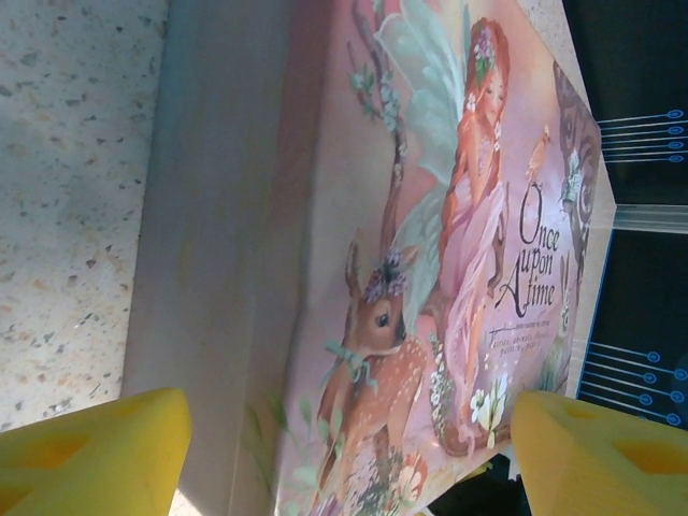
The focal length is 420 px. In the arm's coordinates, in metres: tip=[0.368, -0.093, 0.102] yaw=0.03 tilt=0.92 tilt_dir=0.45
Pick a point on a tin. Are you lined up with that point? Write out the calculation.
Tin: at (430, 269)
Going straight down, the gripper lands at: (325, 400)
Gap right in the image ≈ 0.043 m
Gap up in the image ≈ 0.026 m
Image right, in the arm's axes = (cos(yaw), sin(yaw)) = (cos(0.03), sin(0.03)) = (1.000, 0.030)
Image up, in the arm's axes = (-sin(yaw), cos(yaw)) = (-0.030, 1.000)
Move = gap right × image right + gap up × image up = 0.043 × (1.000, 0.030) + 0.026 × (-0.030, 1.000) = (0.042, 0.027) m
Goal = tip + move = (0.368, -0.093) + (0.042, 0.027) = (0.410, -0.066) m
Distance to move = √(0.042² + 0.027²) = 0.050 m
Lined up (within 0.02 m)? 0.050 ≥ 0.02, so no
